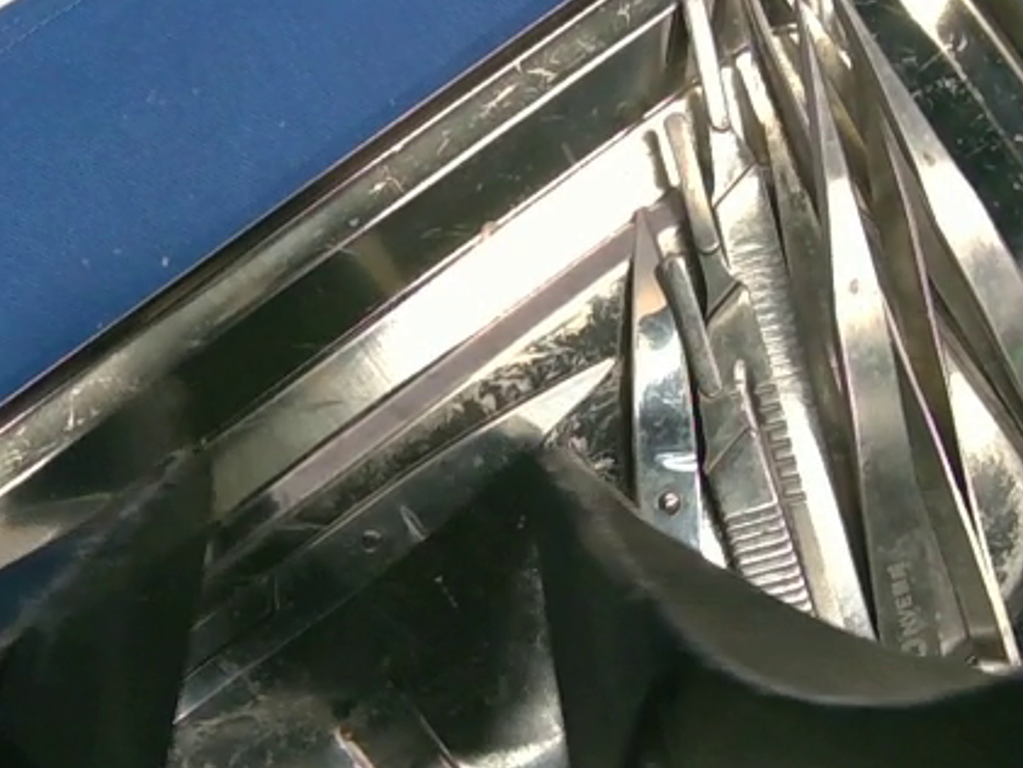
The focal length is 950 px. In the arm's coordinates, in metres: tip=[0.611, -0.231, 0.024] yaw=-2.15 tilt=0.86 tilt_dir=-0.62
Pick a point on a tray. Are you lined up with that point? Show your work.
Tray: pixel (370, 727)
Where the gripper would land if lowered vertically: (373, 456)
Offset right in the image ≈ 0.000 m
Offset up in the image ≈ -0.044 m
Image right, in the arm's axes = (cos(yaw), sin(yaw)) = (cos(-2.15), sin(-2.15)) = (-0.547, -0.837)
Image up, in the arm's axes = (-sin(yaw), cos(yaw)) = (0.837, -0.547)
Move = offset right × image right + offset up × image up = 0.000 × (-0.547, -0.837) + (-0.044) × (0.837, -0.547) = (-0.037, 0.024) m
Goal = tip + move = (0.611, -0.231) + (-0.037, 0.024) = (0.574, -0.207) m
Distance to move = √((-0.037)² + 0.024²) = 0.044 m
Lined up (within 0.02 m)? 0.044 ≥ 0.02, so no
